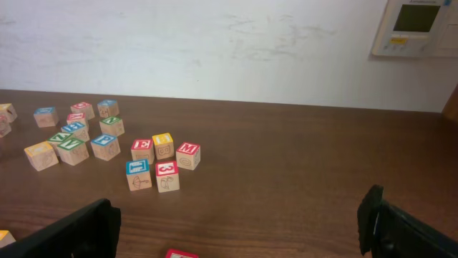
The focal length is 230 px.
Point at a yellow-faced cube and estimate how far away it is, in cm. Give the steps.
Location: (162, 139)
Edge pixels: (155, 147), (172, 144)
Apparent size = √((172 − 155)² + (147 − 144)²) = 17 px
Real size ≈ 2.9 cm
Depth = focal length × real size / apparent size = 230 × 2.9 / 17 = 39.2 cm
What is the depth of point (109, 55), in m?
0.578
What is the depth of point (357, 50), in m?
0.554
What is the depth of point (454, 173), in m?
0.398
